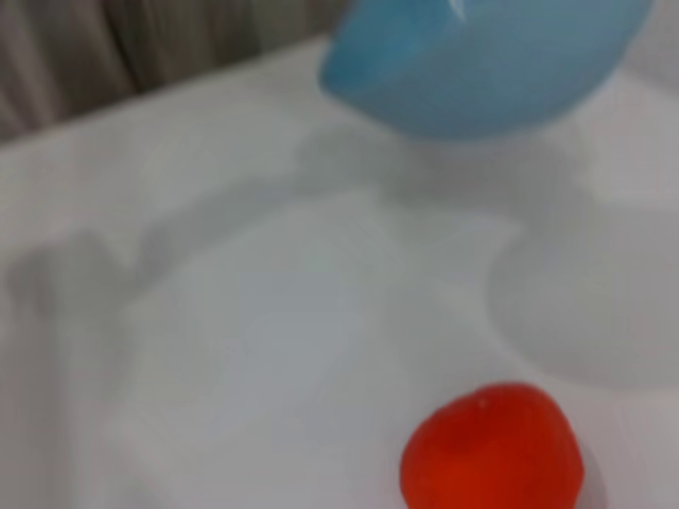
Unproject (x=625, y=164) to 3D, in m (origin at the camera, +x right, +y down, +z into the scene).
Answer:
(0.201, -0.066, 0.468)

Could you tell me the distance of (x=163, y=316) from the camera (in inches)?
16.85

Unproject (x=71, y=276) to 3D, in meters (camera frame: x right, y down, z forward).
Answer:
(-0.200, 0.015, 0.471)

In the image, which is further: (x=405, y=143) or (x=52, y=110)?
(x=52, y=110)

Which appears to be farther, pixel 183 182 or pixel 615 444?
pixel 183 182

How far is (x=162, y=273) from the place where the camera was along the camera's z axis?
0.460 m

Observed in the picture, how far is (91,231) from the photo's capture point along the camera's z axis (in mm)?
506

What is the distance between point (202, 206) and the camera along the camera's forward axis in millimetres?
508

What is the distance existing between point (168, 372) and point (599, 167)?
0.332 metres

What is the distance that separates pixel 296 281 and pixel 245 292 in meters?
0.035

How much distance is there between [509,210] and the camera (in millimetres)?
451

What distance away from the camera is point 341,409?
0.357 m

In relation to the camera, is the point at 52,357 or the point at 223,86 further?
the point at 223,86

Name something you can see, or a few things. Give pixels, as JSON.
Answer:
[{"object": "lifted bowl", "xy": [488, 58]}]

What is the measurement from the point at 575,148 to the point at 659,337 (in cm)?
17.9

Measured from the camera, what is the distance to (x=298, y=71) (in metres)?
0.640

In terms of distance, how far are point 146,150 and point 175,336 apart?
0.768 feet

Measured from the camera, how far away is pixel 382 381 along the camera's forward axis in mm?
366
